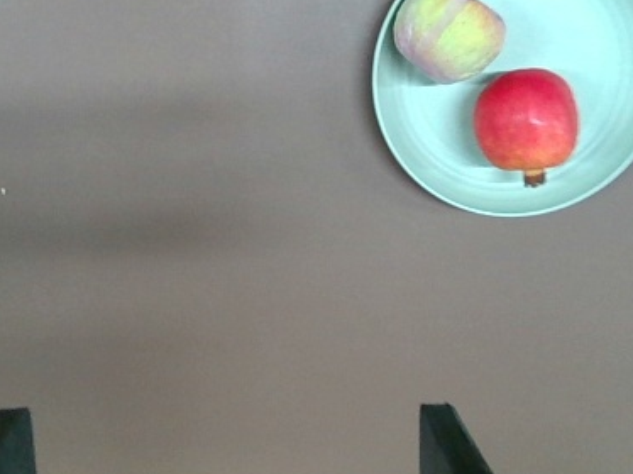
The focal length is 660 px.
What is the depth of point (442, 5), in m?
0.454
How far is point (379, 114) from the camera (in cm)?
50.6
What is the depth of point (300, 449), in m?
0.604
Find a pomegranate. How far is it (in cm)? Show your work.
Pixel: (527, 110)
Opposite edges: (489, 83), (566, 160)
Span in pixels = √((566 - 489)² + (160 - 83)²) = 109 px
True span ≈ 7.8 cm
Distance from the camera = focal length · true span / span in pixels = 660 · 7.8 / 109 = 47.2 cm
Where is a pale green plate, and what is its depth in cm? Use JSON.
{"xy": [579, 5], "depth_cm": 49.9}
